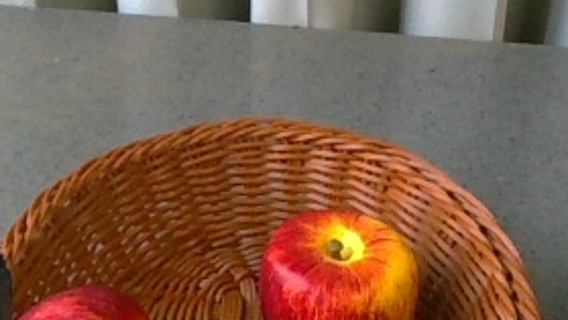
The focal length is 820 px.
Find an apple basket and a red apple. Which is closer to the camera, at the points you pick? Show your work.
Apple basket: pixel (169, 217), depth ≈ 43.6 cm
Red apple: pixel (336, 265), depth ≈ 33.3 cm
Comparison: 33.3 < 43.6
Answer: red apple
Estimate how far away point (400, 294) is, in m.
0.332
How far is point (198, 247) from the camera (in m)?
0.442
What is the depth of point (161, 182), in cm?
43.1
